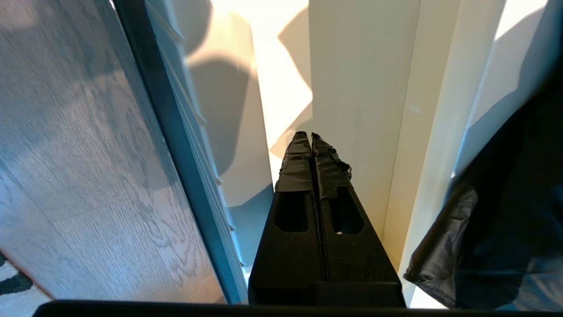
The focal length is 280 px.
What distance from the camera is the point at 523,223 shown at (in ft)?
0.42

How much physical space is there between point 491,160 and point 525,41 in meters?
0.06

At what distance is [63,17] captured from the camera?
0.36m

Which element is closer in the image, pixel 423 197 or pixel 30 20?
pixel 423 197

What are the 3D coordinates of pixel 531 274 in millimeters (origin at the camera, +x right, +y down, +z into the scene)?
(112, 52, 127)

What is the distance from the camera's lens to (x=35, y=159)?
42.6 cm

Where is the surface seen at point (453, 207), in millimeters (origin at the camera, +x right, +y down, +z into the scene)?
(87, 25, 144)

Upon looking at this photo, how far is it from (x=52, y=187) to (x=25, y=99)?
14.7cm

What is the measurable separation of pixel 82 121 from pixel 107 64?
9.8 centimetres

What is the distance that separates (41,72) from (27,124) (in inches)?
3.14

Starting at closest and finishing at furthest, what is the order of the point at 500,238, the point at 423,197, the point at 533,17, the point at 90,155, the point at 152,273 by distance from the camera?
the point at 533,17
the point at 500,238
the point at 423,197
the point at 90,155
the point at 152,273

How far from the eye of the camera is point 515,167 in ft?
0.43

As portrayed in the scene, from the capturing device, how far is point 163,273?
2.122 ft

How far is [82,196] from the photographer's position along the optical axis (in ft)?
1.58

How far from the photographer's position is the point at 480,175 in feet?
0.47

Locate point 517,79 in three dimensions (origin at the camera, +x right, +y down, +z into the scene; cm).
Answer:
(10.4, -3.6, 12.5)

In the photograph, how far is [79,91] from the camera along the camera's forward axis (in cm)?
40.6

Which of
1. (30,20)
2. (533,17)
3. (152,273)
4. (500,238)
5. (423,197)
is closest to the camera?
(533,17)

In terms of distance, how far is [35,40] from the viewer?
1.177 ft

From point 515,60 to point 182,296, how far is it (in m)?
0.79

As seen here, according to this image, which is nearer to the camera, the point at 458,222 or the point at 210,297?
the point at 458,222

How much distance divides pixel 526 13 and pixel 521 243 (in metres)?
0.10
